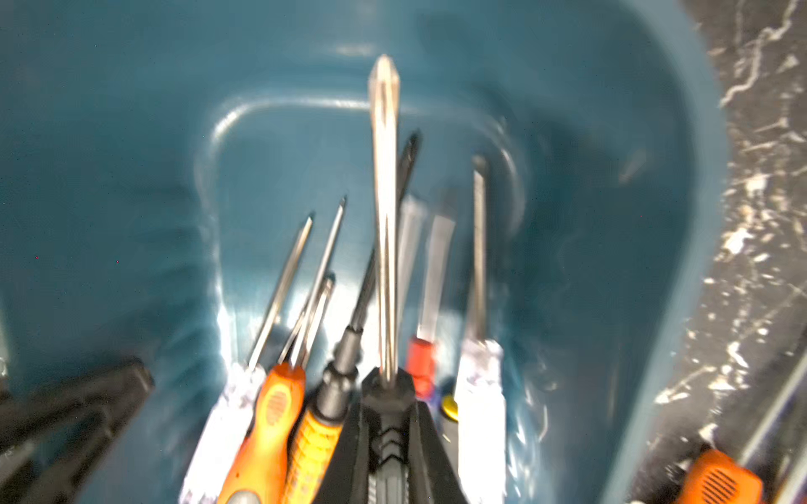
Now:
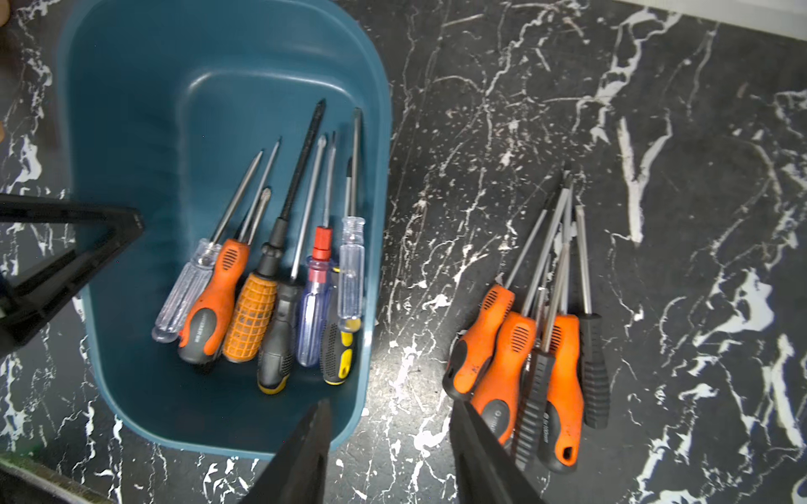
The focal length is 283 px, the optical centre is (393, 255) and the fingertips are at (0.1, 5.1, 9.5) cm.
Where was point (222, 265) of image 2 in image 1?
[266, 417]
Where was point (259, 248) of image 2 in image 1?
[318, 371]
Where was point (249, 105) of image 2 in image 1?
[303, 148]
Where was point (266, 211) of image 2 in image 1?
[327, 314]
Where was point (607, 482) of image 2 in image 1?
out of view
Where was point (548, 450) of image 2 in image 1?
out of view
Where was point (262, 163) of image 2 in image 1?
[316, 238]
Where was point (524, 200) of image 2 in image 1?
[767, 311]
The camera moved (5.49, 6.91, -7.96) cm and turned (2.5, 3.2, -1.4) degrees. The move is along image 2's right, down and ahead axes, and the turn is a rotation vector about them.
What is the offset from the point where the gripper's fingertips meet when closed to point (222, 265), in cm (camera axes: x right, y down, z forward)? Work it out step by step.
In image 1: (266, 417)
Lens distortion: small
Corrected for the turn = (266, 417) rotated by (-2.5, -3.2, 1.4) degrees = (238, 435)
Shift in y = 435 − 265 = 170 px
Pixels from centre = 435 − 255 = 180 px
Depth = (focal length × move down − pixels from centre × move ahead) ÷ shift = (283 × 6.91 − 180 × (-7.96)) ÷ 170 = (1955.53 − (-1432.8)) ÷ 170 = 3388.33 ÷ 170 = 19.9 cm
Right of the camera = (x − centre x) × depth ÷ focal length = (222 − 393) × 19.9 ÷ 283 = -12.0 cm
Down from the camera = (y − centre y) × depth ÷ focal length = (265 − 255) × 19.9 ÷ 283 = 0.7 cm
Offset = (right, down, depth) − fingertips = (-12.0, 0.7, 19.9) − (0.1, 5.1, 9.5) = (-12.1, -4.4, 10.4) cm
Would closing now pinch that exact spot? no
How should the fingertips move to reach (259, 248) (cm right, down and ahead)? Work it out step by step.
In image 1: (318, 371)
Lens distortion: small
Corrected for the turn = (318, 371) rotated by (-2.5, -3.2, 1.4) degrees = (296, 386)
Shift in y = 386 − 248 = 138 px
Pixels from centre = 386 − 255 = 131 px
Depth = (focal length × move down − pixels from centre × move ahead) ÷ shift = (283 × 6.91 − 131 × (-7.96)) ÷ 138 = (1955.53 − (-1042.76)) ÷ 138 = 2998.29 ÷ 138 = 21.7 cm
Right of the camera = (x − centre x) × depth ÷ focal length = (259 − 393) × 21.7 ÷ 283 = -10.3 cm
Down from the camera = (y − centre y) × depth ÷ focal length = (248 − 255) × 21.7 ÷ 283 = -0.5 cm
Offset = (right, down, depth) − fingertips = (-10.3, -0.5, 21.7) − (0.1, 5.1, 9.5) = (-10.4, -5.6, 12.2) cm
Would closing now pinch that exact spot? no
